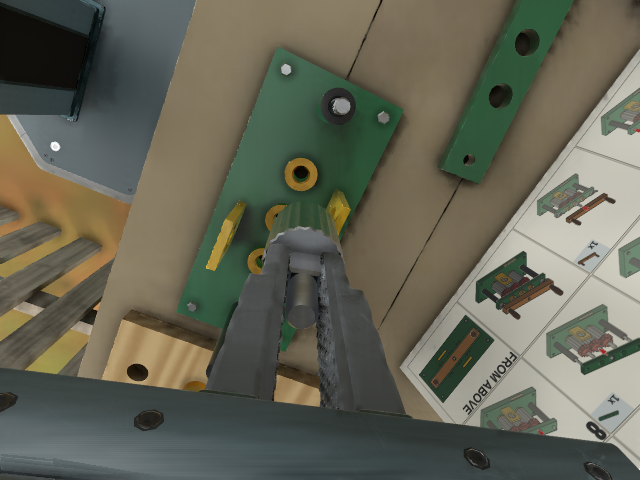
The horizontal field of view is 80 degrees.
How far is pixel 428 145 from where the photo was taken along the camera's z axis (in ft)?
1.306

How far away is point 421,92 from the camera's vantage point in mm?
382

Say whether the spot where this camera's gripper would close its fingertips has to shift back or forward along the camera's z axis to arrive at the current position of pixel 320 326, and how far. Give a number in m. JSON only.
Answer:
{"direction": "back", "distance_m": 0.051}

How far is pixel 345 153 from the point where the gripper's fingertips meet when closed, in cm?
19.9

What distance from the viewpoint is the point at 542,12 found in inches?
13.77

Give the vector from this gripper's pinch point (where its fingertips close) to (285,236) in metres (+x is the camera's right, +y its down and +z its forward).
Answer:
(-0.009, -0.017, -0.002)

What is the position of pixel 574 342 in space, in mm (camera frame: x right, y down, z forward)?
(230, 93, 349)

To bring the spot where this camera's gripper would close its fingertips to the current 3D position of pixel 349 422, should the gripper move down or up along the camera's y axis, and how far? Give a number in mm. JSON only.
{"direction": "down", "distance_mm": 19}

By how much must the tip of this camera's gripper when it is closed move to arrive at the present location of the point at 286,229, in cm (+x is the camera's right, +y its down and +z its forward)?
(-0.9, -2.1, -0.2)

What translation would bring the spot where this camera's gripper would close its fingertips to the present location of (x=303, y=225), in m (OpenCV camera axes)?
(0.000, -0.023, 0.001)

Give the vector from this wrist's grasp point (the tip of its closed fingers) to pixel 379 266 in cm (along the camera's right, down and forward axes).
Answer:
(7.7, 1.5, 23.0)

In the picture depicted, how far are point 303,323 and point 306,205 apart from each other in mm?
115

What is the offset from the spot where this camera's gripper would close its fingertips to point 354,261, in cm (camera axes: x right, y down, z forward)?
(4.8, 0.9, 22.7)

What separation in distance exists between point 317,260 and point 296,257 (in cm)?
1.1

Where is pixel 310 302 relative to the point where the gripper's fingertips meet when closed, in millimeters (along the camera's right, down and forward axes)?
(5, 10, -50)

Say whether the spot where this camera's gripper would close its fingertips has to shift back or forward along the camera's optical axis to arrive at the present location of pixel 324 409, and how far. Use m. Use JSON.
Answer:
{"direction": "back", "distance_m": 0.132}

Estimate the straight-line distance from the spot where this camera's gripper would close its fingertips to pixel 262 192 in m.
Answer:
0.194

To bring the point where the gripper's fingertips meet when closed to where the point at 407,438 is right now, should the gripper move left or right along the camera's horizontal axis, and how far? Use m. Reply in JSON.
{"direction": "right", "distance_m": 0.026}

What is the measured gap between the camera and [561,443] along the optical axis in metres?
0.078
